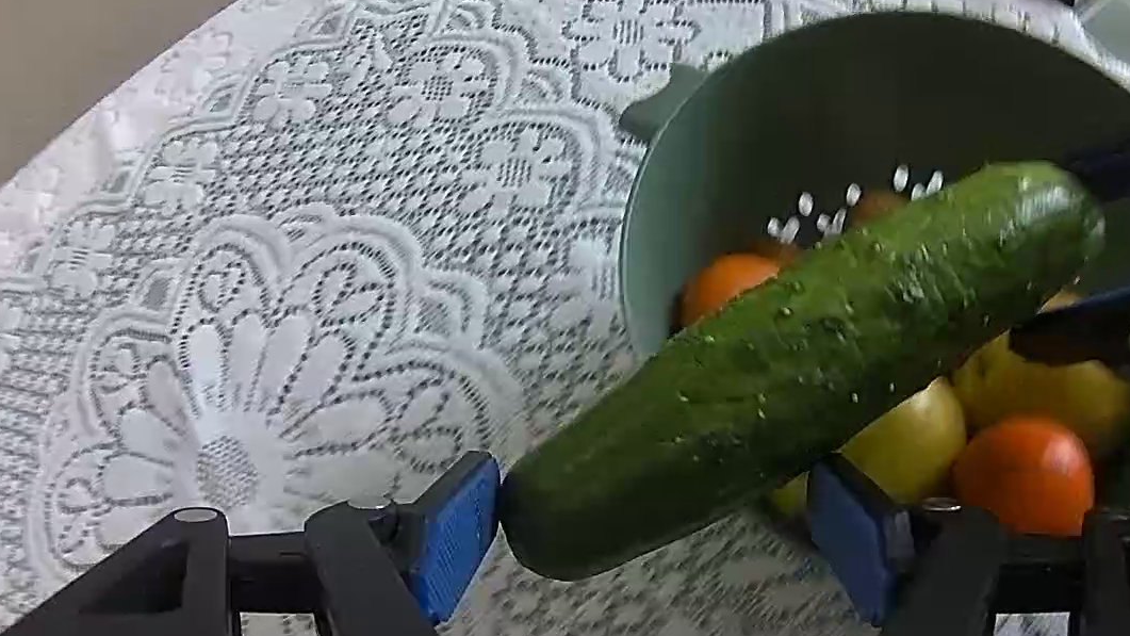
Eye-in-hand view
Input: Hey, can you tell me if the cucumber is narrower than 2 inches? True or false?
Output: True
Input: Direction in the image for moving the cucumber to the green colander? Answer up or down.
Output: up
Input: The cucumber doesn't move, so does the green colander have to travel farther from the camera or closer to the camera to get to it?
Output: closer
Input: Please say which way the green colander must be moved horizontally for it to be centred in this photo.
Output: left
